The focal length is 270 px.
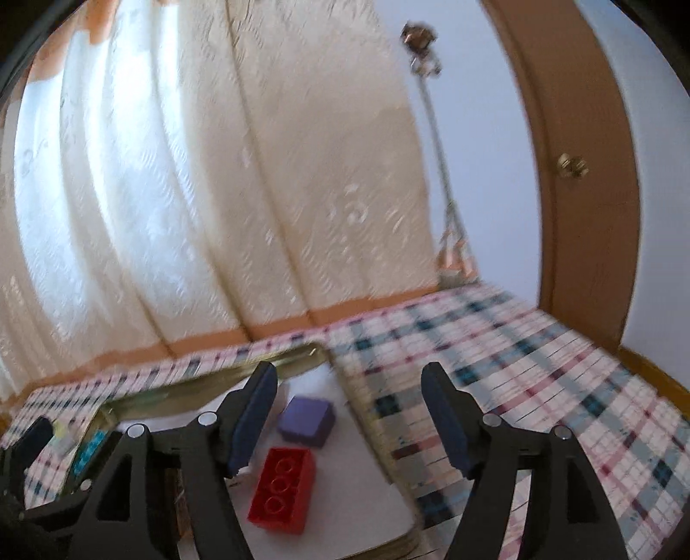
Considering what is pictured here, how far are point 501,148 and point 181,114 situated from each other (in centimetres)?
54.6

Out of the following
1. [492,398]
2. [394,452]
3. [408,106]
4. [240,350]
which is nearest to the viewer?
[394,452]

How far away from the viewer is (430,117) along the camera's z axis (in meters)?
0.347

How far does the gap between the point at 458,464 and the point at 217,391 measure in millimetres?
242

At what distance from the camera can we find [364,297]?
1.258ft

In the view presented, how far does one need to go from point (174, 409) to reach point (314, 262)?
251 mm

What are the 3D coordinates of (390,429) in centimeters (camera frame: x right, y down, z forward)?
(3.5, 10.9, 19.8)

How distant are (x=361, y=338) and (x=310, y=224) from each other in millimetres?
158

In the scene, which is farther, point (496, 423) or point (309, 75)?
point (309, 75)

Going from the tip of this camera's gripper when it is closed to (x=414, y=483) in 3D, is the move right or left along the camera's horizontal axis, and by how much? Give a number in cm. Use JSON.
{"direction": "right", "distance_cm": 4.5}

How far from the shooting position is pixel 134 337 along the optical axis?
33.4 centimetres

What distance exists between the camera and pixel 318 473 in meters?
0.163

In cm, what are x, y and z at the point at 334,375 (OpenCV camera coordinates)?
(-1.3, 7.7, 25.1)

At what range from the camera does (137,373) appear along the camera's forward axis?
335 mm

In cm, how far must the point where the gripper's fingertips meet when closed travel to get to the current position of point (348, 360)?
17.5

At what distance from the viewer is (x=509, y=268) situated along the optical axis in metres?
0.488

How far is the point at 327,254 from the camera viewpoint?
34.3cm

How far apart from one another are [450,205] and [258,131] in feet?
1.042

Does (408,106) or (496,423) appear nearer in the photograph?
(496,423)

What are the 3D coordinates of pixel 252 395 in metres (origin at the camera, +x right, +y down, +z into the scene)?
(-0.034, 0.035, 0.086)

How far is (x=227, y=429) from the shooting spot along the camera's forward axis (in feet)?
0.224

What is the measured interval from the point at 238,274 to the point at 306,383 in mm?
183

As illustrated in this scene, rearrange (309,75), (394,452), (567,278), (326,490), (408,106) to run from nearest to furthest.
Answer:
1. (326,490)
2. (394,452)
3. (309,75)
4. (408,106)
5. (567,278)

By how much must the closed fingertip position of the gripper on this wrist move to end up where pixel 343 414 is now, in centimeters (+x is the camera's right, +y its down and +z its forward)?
(-0.5, 6.5, 8.5)

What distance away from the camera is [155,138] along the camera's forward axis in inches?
8.98

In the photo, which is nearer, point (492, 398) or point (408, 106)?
point (492, 398)

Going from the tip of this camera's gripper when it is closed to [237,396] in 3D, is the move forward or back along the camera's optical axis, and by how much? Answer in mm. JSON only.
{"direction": "back", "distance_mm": 45}
